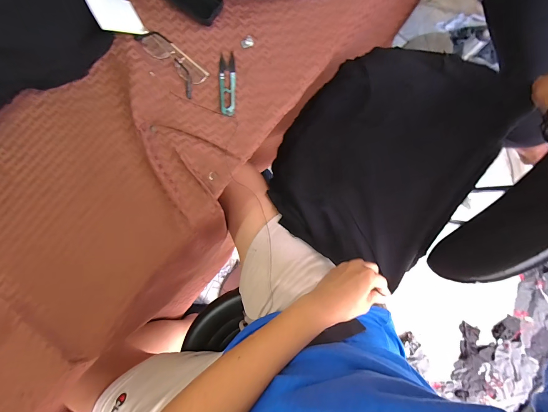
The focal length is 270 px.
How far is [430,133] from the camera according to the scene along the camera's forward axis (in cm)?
47.5

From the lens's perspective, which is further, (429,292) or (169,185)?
(429,292)

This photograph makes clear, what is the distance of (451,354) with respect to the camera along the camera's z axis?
973mm

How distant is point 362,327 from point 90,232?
0.434 meters

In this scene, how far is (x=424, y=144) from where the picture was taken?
1.553 feet

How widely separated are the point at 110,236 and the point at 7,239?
0.498 feet

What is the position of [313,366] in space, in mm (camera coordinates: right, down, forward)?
(46, 187, 319)

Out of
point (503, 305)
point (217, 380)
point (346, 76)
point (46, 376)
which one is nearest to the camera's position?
point (217, 380)

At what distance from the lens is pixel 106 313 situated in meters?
0.392

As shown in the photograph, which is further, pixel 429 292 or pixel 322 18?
pixel 429 292

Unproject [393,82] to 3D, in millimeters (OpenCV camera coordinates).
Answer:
(223, -231, 509)

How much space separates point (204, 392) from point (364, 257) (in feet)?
1.018

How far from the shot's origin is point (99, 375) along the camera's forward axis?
1.721ft

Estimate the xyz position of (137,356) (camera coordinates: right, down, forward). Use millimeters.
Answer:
(-296, 325, 590)

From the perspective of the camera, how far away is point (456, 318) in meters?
0.985

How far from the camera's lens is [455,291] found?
39.48 inches

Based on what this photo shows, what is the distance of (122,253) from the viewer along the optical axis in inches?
15.90

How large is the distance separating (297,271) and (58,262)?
0.369m

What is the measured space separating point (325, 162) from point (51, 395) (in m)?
0.536

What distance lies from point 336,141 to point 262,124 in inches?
6.19

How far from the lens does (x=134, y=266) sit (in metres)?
0.399

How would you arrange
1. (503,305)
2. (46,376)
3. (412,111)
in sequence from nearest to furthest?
1. (46,376)
2. (412,111)
3. (503,305)
